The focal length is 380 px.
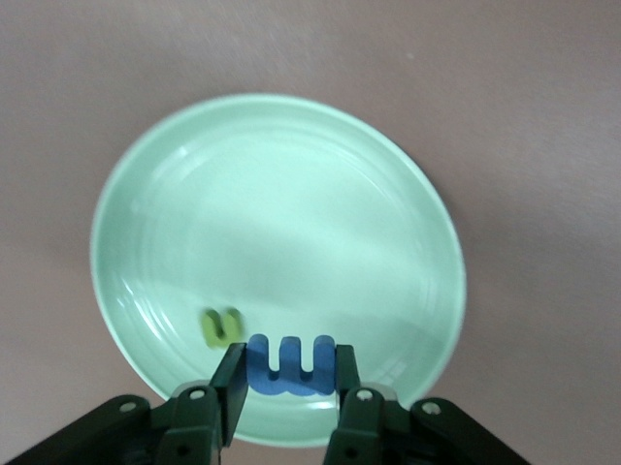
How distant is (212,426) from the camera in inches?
3.82

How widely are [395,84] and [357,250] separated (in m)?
0.088

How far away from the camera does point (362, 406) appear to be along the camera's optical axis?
0.365ft

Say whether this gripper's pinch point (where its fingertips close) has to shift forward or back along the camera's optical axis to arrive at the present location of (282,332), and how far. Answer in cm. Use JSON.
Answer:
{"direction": "forward", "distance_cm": 6.5}

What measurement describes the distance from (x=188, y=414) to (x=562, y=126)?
20.2cm

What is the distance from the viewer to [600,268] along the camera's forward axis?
0.649 ft

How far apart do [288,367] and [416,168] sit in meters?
0.102

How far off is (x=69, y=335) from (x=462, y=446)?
270 mm

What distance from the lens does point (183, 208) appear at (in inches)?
8.40

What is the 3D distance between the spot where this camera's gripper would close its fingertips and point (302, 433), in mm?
83

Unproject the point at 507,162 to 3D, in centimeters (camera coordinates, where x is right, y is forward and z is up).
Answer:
(9.8, 18.9, 3.8)

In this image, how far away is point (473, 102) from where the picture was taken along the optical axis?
18.4 cm

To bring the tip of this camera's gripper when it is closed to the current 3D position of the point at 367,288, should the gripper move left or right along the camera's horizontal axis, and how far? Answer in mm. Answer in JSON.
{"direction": "right", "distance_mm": 41}

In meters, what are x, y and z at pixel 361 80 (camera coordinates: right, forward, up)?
(0.024, 0.188, 0.078)

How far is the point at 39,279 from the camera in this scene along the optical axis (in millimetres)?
253

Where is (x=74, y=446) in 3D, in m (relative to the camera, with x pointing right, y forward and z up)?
(-0.059, 0.092, -0.052)

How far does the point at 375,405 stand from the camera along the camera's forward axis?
0.368 feet

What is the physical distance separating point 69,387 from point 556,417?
0.333 meters

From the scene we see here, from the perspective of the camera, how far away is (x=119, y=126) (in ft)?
0.701

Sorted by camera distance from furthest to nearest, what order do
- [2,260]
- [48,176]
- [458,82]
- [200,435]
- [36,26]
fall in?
[2,260] > [48,176] > [36,26] > [458,82] > [200,435]

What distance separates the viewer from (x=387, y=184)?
19.1 cm

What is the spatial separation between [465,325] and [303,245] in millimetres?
105

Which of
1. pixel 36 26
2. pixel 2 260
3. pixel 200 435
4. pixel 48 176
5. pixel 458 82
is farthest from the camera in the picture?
pixel 2 260

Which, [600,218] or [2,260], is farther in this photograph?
[2,260]

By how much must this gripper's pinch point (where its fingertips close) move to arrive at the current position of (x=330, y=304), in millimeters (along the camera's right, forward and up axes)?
(20, 56, 22)

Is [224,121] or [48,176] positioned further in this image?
[48,176]

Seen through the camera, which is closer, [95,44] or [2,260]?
[95,44]
